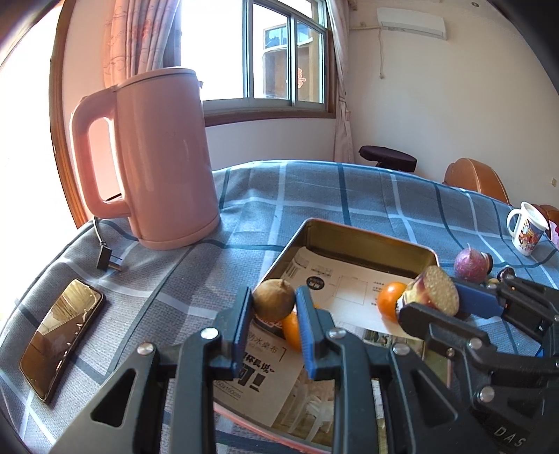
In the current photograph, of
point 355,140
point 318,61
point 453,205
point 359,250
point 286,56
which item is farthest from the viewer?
point 355,140

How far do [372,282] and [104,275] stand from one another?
1.045 ft

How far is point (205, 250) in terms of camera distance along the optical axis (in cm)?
25.4

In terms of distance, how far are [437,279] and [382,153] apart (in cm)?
208.7

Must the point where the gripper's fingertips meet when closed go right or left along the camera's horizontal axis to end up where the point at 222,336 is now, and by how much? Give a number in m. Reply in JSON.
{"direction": "left", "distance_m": 0.020}

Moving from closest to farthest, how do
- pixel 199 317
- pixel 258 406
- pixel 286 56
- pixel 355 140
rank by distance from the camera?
pixel 258 406 < pixel 199 317 < pixel 286 56 < pixel 355 140

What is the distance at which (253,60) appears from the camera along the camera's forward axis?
41.00 inches

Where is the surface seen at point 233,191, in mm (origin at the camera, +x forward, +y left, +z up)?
(361, 69, 82)

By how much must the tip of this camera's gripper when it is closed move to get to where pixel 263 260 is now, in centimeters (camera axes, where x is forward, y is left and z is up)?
(11.2, 1.1, 1.1)

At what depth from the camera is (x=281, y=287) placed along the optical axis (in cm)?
11.8

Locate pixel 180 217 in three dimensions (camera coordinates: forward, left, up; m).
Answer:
(0.254, 0.119, 0.028)

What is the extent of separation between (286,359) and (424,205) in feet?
1.176

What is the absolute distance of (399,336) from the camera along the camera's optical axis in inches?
5.88

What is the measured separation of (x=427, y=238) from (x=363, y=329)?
0.207 metres

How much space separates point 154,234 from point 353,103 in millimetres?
2602

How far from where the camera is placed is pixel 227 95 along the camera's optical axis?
42.97 inches

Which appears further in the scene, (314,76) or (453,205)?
(314,76)

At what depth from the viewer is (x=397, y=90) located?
5.345 feet

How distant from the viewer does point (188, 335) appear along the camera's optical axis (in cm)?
15.8

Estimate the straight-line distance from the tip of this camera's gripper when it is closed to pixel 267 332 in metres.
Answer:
0.050

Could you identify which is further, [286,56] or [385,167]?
[385,167]

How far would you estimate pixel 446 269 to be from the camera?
0.703 feet

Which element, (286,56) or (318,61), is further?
(318,61)

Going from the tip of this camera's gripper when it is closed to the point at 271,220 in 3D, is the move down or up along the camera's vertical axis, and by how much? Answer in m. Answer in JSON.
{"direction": "up", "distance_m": 0.061}

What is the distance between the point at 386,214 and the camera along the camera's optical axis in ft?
1.035

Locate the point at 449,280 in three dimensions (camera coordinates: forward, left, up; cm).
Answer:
(9.4, -10.6, -2.5)

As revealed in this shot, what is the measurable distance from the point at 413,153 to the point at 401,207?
2.261 metres
